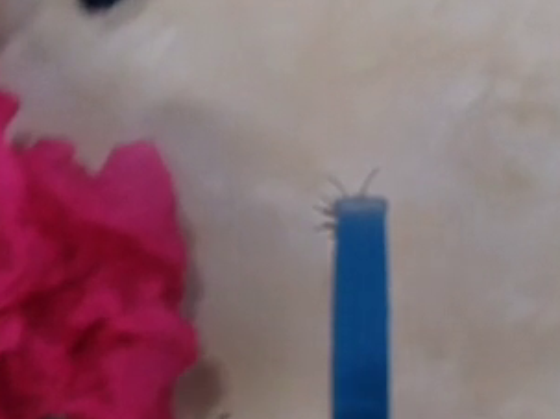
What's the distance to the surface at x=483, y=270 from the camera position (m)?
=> approximately 0.243 m
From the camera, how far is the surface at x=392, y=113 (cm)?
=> approximately 24.5 cm
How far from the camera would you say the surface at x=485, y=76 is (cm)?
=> approximately 25.5 cm
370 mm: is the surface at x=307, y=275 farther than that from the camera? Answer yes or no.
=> no
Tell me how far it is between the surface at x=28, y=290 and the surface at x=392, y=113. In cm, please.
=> approximately 10.8 cm
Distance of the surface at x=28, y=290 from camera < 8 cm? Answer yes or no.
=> no
